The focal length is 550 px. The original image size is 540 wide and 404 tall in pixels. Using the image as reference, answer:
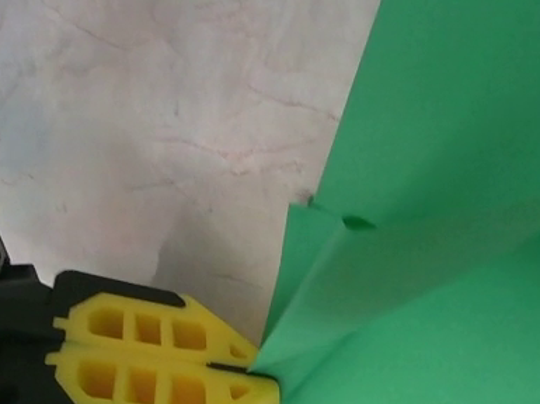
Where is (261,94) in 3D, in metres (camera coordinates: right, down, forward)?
(-0.003, -0.031, 0.160)

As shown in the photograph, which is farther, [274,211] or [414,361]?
[274,211]

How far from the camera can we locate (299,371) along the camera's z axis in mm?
156

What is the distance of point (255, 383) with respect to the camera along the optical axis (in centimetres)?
15.1

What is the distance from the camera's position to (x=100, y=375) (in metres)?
0.137

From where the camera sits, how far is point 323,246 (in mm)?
153

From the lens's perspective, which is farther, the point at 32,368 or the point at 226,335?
the point at 226,335

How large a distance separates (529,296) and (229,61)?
0.100 metres

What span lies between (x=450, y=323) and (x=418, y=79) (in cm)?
5.7

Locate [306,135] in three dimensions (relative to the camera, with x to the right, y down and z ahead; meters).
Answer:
(0.009, -0.018, 0.154)

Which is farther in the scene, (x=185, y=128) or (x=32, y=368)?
(x=185, y=128)

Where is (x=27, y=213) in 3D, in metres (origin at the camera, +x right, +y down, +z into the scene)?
(-0.117, 0.005, 0.253)

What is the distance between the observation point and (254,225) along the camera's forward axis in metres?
0.170

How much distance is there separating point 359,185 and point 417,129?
0.020 m

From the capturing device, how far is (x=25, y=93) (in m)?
0.237

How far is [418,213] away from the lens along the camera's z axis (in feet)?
0.452

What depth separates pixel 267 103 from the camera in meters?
0.160

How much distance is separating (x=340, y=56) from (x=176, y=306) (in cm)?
8.3

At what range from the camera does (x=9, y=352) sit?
134 mm

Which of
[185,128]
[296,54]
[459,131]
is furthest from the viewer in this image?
[185,128]

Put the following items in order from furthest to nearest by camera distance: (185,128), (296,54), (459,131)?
(185,128), (296,54), (459,131)

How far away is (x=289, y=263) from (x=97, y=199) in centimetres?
9.4

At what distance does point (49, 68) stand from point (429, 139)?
6.36 inches
